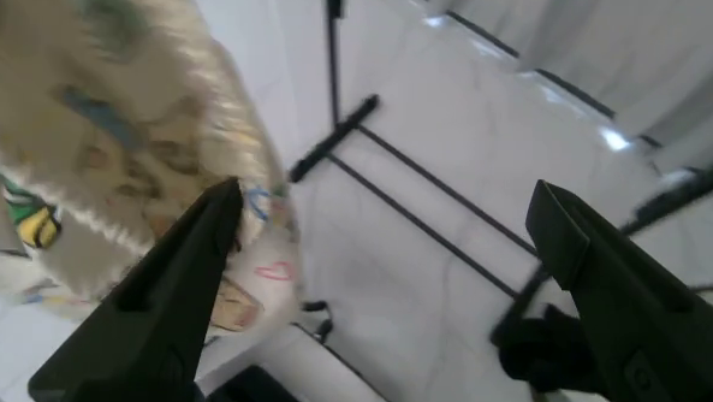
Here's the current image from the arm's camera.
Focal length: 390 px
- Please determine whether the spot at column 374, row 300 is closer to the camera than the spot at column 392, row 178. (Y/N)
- Y
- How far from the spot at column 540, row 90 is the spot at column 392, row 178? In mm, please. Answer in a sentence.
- I'd say 635 mm.
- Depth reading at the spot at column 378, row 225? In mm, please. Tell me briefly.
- Roughly 1121 mm from the viewpoint.
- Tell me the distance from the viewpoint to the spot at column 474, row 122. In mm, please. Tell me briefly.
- Maybe 1282 mm.
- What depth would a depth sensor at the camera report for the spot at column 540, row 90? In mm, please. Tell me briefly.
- Roughly 1343 mm.
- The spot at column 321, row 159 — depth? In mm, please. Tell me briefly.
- About 1185 mm from the camera.
